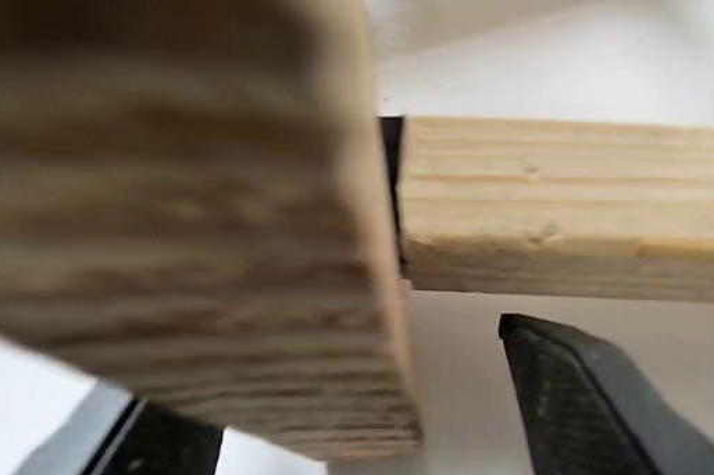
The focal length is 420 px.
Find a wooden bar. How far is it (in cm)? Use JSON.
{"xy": [522, 207], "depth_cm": 7.8}
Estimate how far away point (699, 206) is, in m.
0.078
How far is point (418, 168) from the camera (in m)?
0.081
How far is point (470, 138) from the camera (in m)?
0.083
